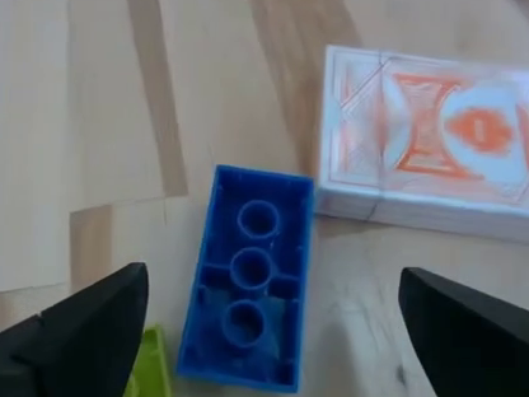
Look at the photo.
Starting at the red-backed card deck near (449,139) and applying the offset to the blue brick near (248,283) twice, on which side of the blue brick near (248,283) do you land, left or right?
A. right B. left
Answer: B
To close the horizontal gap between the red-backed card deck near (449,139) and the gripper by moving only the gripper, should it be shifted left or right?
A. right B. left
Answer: A
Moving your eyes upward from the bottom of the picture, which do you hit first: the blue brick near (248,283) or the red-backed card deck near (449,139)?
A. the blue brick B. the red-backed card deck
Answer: A
